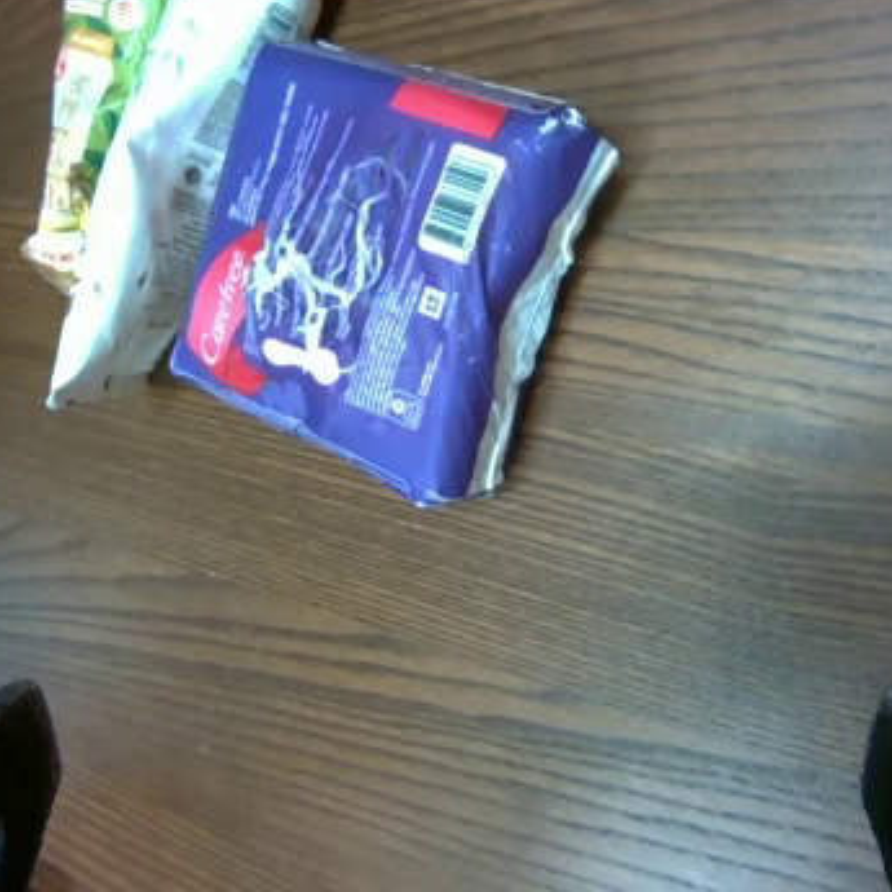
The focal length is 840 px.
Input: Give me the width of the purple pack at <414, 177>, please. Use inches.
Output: approximately 4.9 in
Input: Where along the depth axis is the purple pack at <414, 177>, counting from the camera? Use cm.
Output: approximately 25.5 cm
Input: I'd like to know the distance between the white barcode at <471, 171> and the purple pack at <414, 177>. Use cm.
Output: approximately 1.8 cm
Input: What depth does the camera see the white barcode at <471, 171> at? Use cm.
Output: approximately 24.8 cm
